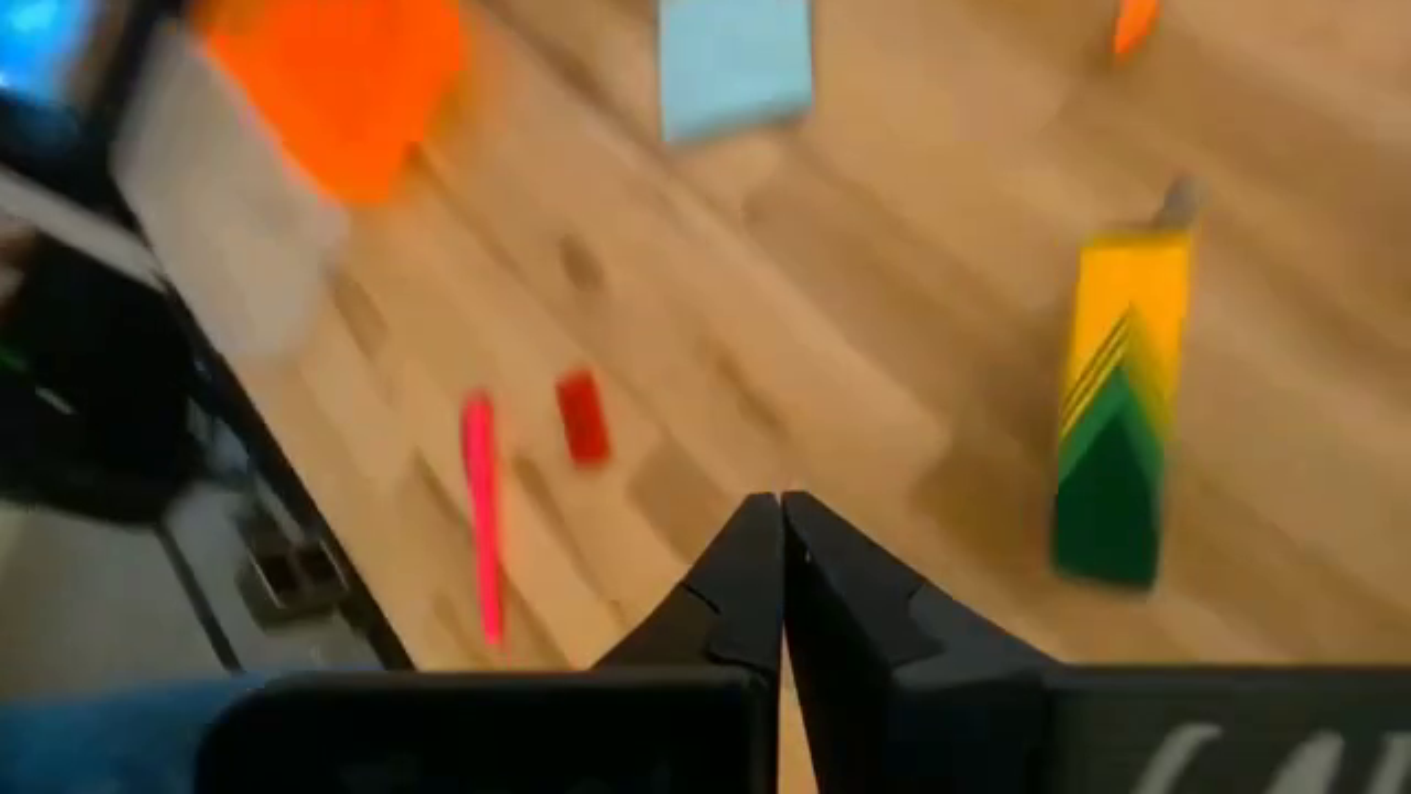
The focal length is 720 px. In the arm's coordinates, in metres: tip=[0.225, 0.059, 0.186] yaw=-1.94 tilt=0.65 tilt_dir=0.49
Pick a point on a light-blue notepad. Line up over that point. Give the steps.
Light-blue notepad: at (737, 51)
Going straight down, the gripper lands at: (997, 464)
Error right in the picture ≈ -0.110 m
Error up in the picture ≈ 0.192 m
Picture right, in the arm's axes = (cos(yaw), sin(yaw)) = (cos(-1.94), sin(-1.94)) = (-0.361, -0.933)
Picture up, in the arm's axes = (-sin(yaw), cos(yaw)) = (0.933, -0.361)
Move = error right × picture right + error up × picture up = -0.110 × (-0.361, -0.933) + 0.192 × (0.933, -0.361) = (0.219, 0.033) m
New position = tip + move = (0.225, 0.059) + (0.219, 0.033) = (0.444, 0.092) m
Distance to move = √(0.219² + 0.033²) = 0.221 m
Already lined up (within 0.02 m)? 0.221 ≥ 0.02, so no
